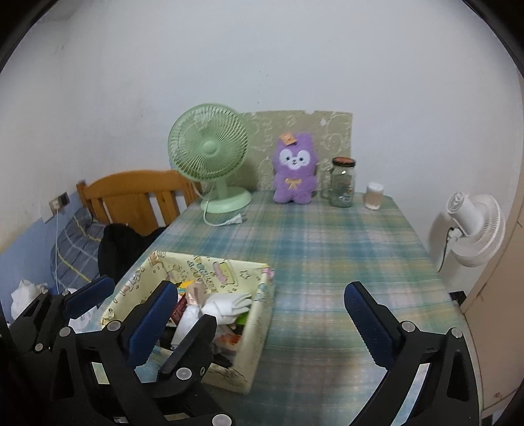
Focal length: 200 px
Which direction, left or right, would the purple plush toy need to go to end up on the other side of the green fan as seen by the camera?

Left.

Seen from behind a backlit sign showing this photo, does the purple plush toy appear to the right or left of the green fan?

Left.

